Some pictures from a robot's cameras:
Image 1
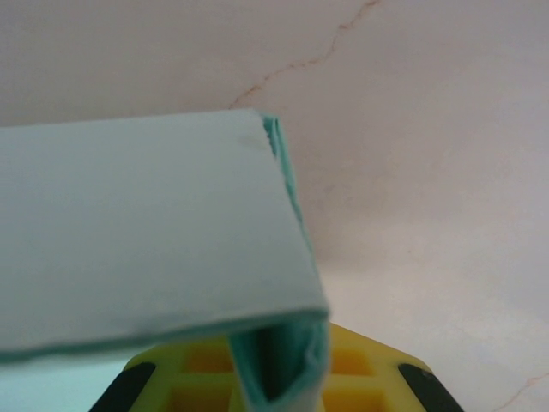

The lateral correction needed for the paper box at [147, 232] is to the left.
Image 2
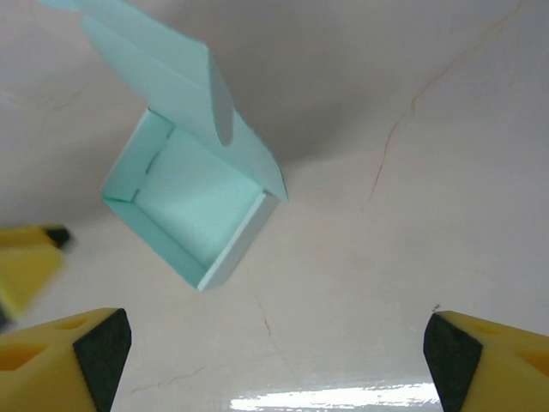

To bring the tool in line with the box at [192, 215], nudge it left.
